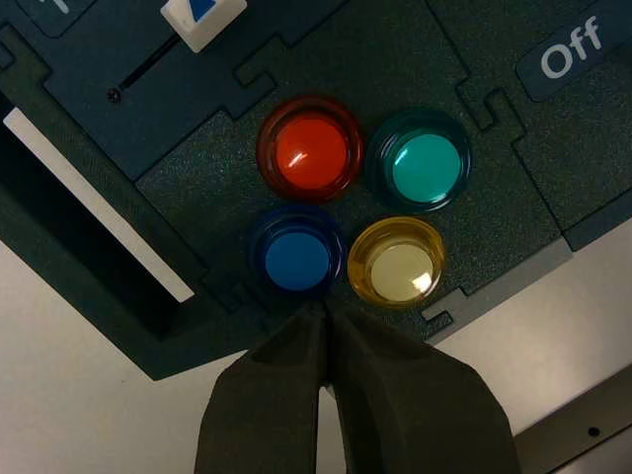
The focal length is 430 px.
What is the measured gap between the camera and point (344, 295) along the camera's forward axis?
14.6cm

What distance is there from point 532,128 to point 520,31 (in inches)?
1.10

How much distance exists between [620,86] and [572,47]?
20 mm

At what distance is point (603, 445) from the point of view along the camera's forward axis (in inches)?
14.83

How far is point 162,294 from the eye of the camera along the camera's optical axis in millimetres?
166

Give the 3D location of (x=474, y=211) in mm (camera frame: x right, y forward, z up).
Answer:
(50, 138, 8)

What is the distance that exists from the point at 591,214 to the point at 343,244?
8.1 centimetres

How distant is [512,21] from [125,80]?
108 millimetres

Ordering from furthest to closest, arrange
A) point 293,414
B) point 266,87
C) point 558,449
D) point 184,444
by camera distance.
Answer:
point 558,449 → point 184,444 → point 266,87 → point 293,414

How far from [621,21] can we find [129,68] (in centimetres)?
13.7

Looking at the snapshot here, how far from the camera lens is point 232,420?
0.07 metres

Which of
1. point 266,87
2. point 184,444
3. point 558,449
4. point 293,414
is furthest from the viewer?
point 558,449

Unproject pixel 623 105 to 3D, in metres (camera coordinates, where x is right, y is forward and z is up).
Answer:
(0.091, 0.130, 0.039)

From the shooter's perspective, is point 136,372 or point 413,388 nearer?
point 413,388

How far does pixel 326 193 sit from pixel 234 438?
76mm

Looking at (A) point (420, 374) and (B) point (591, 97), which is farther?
(B) point (591, 97)

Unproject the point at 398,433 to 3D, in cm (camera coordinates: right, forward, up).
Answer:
(1.3, 7.0, -3.2)

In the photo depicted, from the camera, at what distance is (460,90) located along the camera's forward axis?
4.92 inches

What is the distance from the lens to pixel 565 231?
0.472 ft

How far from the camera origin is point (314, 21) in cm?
11.6

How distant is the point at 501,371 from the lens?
26.4 centimetres

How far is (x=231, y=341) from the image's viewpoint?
14.8cm

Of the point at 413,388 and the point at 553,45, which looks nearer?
the point at 413,388
